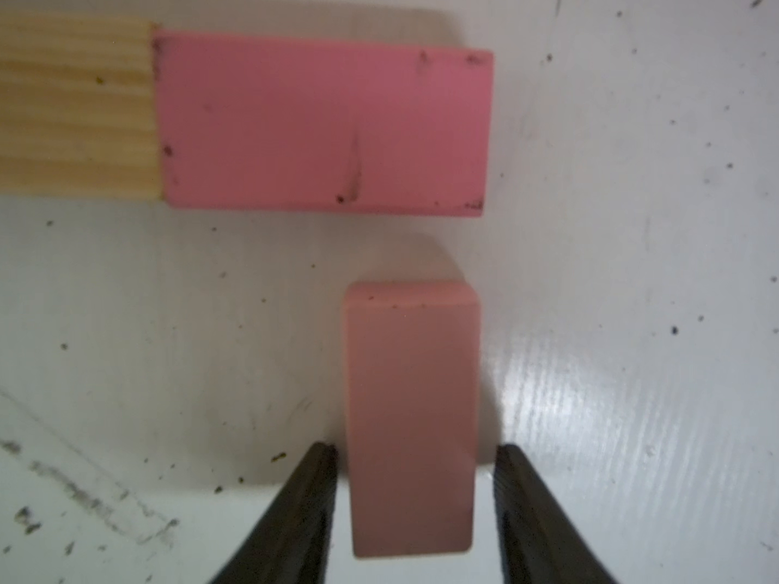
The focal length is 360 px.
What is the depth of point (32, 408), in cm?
8.9
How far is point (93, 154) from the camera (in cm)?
6.5
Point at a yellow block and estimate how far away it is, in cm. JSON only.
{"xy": [24, 92], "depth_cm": 6.3}
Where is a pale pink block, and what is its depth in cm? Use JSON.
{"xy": [409, 323], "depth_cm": 7.5}
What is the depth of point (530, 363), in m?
0.095
